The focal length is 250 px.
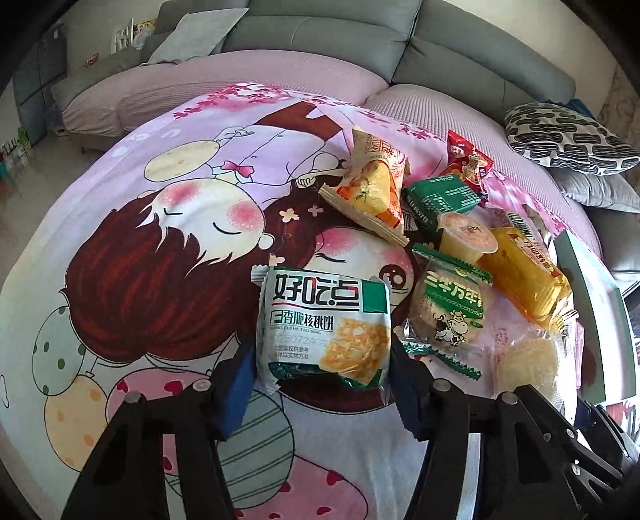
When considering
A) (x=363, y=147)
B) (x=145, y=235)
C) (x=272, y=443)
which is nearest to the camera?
(x=272, y=443)

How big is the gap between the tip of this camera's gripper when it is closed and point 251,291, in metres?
0.05

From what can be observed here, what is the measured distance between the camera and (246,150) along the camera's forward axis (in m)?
0.18

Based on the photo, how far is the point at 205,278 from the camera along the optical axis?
13.1 centimetres

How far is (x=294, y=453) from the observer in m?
0.09

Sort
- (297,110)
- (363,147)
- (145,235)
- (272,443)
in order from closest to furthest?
(272,443) < (145,235) < (363,147) < (297,110)

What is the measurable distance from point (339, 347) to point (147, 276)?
11.7 cm

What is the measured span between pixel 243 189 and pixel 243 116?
133 millimetres

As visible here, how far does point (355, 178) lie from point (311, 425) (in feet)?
0.49

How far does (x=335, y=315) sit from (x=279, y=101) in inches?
11.93

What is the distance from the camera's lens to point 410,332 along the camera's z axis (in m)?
0.13

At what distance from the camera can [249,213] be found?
16.0 cm

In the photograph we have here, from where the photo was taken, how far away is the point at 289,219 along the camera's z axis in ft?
0.55

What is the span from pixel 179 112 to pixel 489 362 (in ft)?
1.32

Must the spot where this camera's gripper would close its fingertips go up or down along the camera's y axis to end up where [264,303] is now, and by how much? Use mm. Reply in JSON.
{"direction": "up", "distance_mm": 22}

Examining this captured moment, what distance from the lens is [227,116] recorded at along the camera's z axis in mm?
221

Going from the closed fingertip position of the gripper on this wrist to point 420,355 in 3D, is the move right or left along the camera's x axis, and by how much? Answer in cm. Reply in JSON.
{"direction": "right", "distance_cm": 5.9}

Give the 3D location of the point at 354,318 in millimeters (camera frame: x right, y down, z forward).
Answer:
(16, 19, 107)

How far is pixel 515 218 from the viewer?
177 millimetres

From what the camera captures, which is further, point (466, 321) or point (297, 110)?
point (297, 110)

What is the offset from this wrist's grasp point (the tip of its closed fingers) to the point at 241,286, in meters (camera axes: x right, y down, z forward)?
(-0.044, -0.029, 0.003)

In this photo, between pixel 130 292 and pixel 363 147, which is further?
pixel 363 147

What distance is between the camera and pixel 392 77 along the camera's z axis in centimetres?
66.3

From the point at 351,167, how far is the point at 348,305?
11.6 cm

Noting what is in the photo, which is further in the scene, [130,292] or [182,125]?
[182,125]

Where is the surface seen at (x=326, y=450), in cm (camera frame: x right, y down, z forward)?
(0.3, 8.2, 9.4)

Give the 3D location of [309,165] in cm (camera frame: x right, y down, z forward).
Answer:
(-0.8, -9.2, 19.0)
